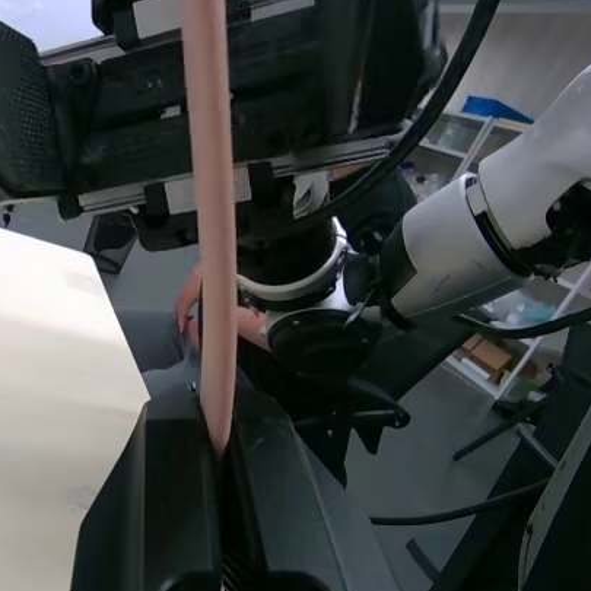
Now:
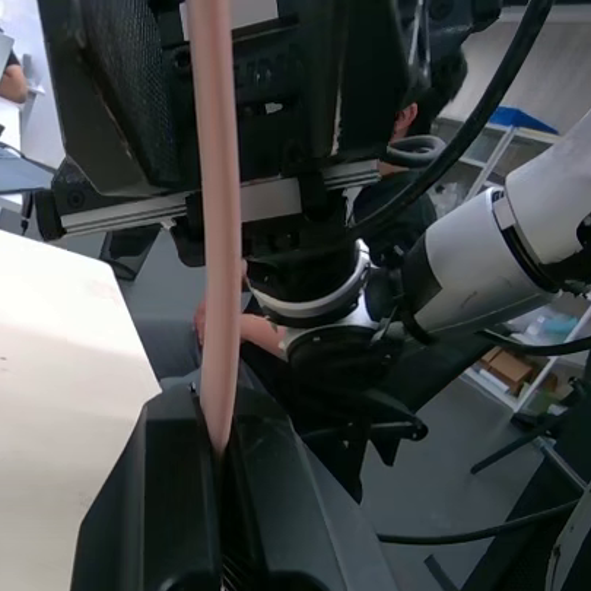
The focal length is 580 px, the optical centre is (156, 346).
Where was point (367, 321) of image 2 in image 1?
[345, 305]
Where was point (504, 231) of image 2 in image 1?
[476, 216]
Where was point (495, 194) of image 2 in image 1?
[468, 181]
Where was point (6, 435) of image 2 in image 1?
out of view
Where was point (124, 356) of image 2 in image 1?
[105, 346]
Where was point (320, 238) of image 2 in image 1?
[293, 223]
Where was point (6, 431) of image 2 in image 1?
out of view
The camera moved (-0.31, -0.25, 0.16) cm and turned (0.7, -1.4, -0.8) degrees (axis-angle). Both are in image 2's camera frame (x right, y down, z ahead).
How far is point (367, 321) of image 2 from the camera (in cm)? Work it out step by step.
Match in image 1: (345, 305)
Lens distortion: small
Corrected for the turn = (345, 305) rotated by (-0.7, 1.4, 0.8) degrees = (361, 315)
Disparity in x = 361 - 367 = -6 px, too small to triangulate
Depth: about 32.9 cm
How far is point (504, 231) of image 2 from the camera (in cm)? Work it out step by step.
Match in image 1: (476, 216)
Lens distortion: small
Corrected for the turn = (476, 216) rotated by (-0.7, 1.4, 0.8) degrees = (496, 226)
Disparity in x = 496 - 504 = -8 px, too small to triangulate
Depth: about 27.9 cm
